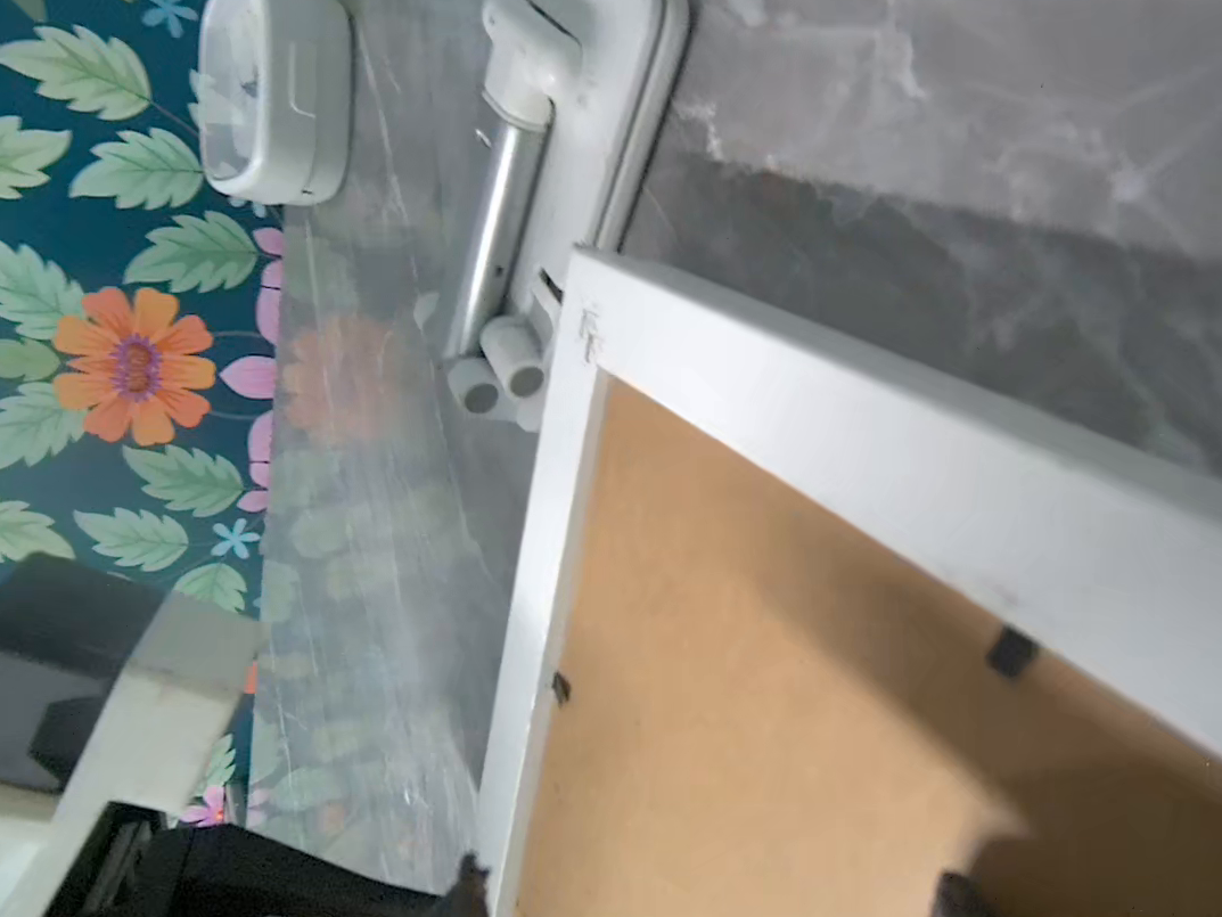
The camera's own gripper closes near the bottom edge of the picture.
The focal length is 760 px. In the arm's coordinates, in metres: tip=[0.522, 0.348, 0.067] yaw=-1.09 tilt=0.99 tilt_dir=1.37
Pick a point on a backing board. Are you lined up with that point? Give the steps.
Backing board: at (743, 705)
Spot straight below the gripper: (841, 855)
Gap right in the image ≈ -0.019 m
Gap up in the image ≈ 0.018 m
Image right, in the arm's axes = (cos(yaw), sin(yaw)) = (cos(-1.09), sin(-1.09)) = (0.462, -0.887)
Image up, in the arm's axes = (-sin(yaw), cos(yaw)) = (0.887, 0.462)
Move = gap right * image right + gap up * image up = -0.019 * (0.462, -0.887) + 0.018 * (0.887, 0.462) = (0.007, 0.025) m
New position = tip + move = (0.522, 0.348) + (0.007, 0.025) = (0.529, 0.373) m
Distance to move = sqrt(0.007^2 + 0.025^2) = 0.026 m
Lined up (within 0.02 m)? 0.026 >= 0.02, so no
